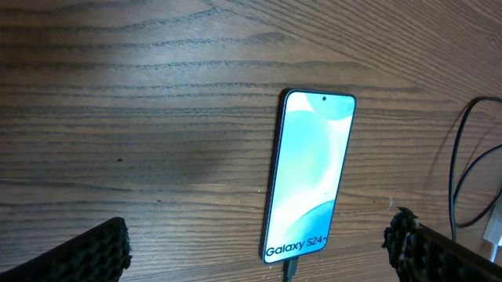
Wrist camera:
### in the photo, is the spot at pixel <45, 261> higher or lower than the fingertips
lower

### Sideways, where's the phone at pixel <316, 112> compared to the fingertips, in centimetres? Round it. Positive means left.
-5

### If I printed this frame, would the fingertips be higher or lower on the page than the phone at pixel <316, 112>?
lower

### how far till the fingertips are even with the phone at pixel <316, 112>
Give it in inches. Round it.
5

